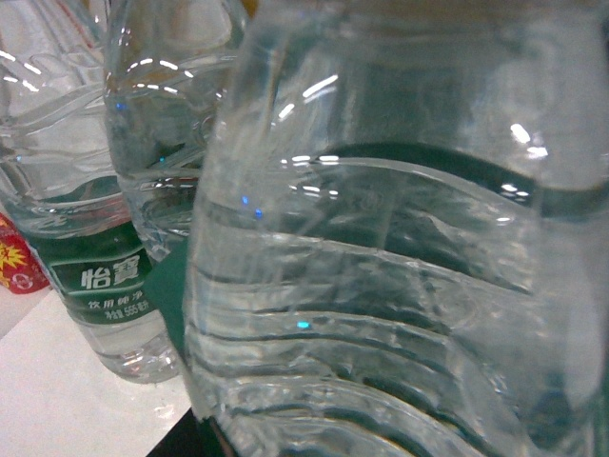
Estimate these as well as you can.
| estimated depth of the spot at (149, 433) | 0.202 meters |
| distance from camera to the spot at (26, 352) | 0.245 meters |
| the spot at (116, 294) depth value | 0.172 meters |
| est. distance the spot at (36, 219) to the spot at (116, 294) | 0.045 meters |
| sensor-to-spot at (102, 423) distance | 0.207 meters |
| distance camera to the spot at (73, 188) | 0.142 meters |
